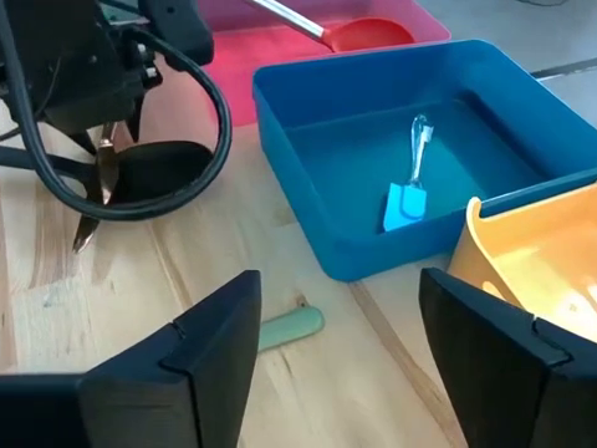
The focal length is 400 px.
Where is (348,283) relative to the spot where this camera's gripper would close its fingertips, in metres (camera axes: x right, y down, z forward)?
(0.023, 0.025, 0.184)

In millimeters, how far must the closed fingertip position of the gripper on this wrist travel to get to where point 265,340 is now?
160

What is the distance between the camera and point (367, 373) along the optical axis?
25.4 cm

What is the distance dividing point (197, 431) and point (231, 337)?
1.9cm

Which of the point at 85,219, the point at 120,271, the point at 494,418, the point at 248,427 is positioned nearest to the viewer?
the point at 494,418

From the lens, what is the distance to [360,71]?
369mm

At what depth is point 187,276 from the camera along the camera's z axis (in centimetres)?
28.5

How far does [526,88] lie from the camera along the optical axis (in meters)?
0.37

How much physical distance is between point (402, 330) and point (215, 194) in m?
0.18

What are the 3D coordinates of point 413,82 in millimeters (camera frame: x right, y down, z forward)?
(117, -143, 406)

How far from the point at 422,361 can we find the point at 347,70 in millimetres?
252

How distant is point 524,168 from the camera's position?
1.247 ft

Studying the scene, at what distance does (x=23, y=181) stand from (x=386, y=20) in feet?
1.29

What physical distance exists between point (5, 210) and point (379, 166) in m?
0.30

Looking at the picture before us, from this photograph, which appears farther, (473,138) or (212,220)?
(473,138)

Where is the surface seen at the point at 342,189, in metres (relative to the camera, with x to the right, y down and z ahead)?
(0.038, -0.029, 0.349)

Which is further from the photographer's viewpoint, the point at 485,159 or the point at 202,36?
the point at 485,159

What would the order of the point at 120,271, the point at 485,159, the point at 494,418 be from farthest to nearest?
the point at 485,159 > the point at 120,271 > the point at 494,418

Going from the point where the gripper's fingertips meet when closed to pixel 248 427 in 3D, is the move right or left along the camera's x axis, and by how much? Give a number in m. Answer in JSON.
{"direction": "left", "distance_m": 0.042}

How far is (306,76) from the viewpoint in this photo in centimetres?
35.1

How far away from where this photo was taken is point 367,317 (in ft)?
0.91

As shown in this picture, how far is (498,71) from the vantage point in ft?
1.28

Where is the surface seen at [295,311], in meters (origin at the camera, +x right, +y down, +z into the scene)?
(-0.002, 0.058, 0.271)

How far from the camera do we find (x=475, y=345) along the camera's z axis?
77 mm

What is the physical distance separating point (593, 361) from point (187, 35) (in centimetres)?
30.3

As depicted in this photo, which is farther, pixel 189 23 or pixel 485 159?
pixel 485 159

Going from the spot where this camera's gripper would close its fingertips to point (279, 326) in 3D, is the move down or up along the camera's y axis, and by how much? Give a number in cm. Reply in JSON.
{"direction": "down", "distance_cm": 4.8}
